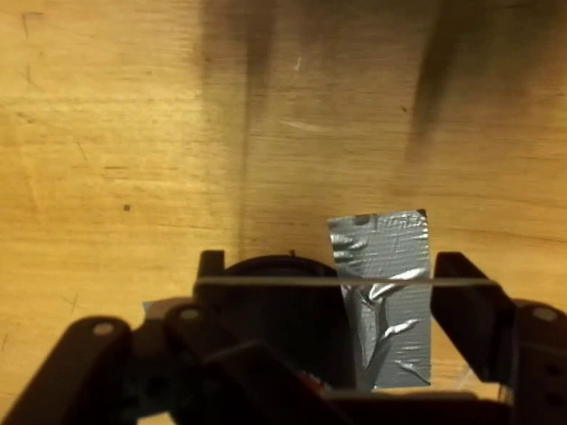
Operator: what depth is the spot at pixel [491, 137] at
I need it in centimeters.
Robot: 25.2 centimeters from the camera.
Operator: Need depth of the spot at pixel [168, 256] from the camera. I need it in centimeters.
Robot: Estimated at 29.8 centimeters.
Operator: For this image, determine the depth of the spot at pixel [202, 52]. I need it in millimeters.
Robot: It's roughly 237 millimeters from the lens.
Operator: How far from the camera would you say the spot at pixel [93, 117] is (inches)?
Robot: The spot at pixel [93, 117] sits about 10.1 inches away.
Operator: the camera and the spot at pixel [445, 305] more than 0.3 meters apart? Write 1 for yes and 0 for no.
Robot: 0
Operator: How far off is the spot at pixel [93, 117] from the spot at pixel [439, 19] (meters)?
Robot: Around 0.166 meters, point to point.
